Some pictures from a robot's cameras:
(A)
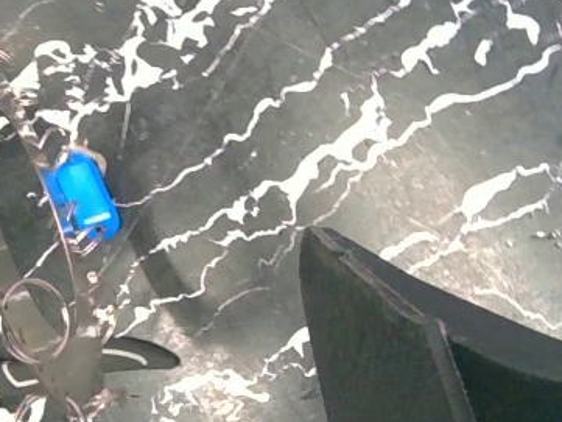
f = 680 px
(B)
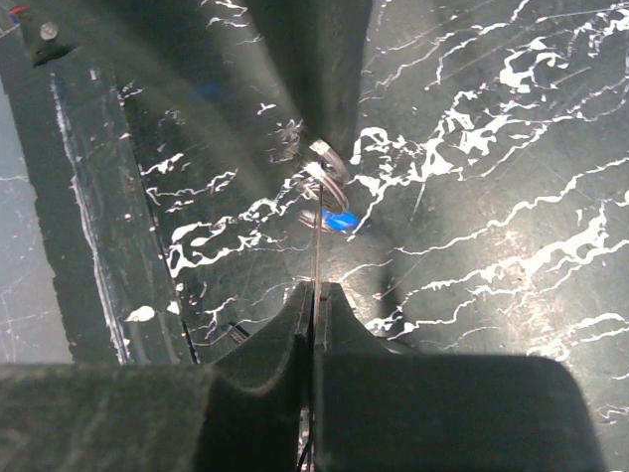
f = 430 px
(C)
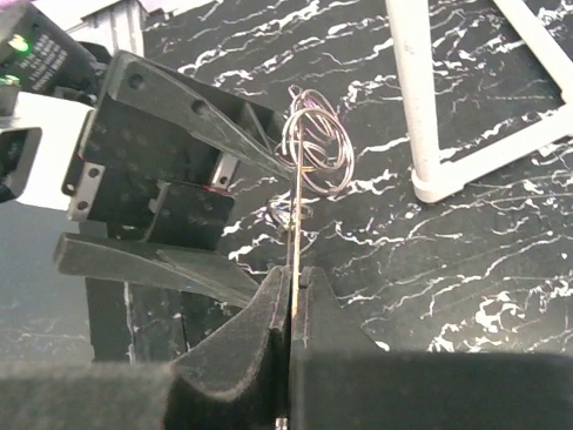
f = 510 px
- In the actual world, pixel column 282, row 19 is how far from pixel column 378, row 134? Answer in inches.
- about 10 inches
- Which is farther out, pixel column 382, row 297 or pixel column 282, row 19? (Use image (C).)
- pixel column 282, row 19
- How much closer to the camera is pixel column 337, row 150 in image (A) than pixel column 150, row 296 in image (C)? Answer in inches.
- 12 inches
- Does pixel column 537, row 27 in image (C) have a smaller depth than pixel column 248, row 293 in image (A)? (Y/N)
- N
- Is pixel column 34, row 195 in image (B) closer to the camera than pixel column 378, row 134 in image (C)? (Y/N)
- Y
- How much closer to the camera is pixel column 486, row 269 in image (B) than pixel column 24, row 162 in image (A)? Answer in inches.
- 2 inches
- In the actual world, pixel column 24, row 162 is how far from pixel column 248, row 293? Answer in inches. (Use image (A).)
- about 5 inches
